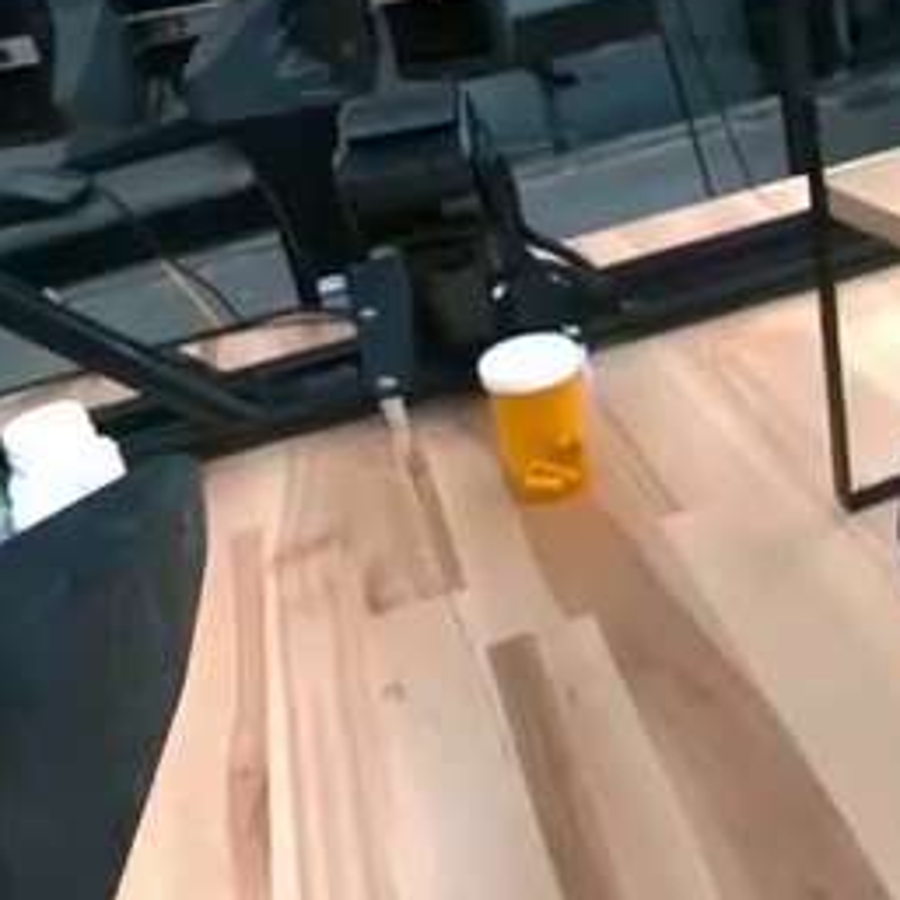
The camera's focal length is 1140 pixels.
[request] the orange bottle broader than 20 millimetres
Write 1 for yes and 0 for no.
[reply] 1
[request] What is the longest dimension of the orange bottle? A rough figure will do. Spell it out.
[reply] Seventy-seven millimetres
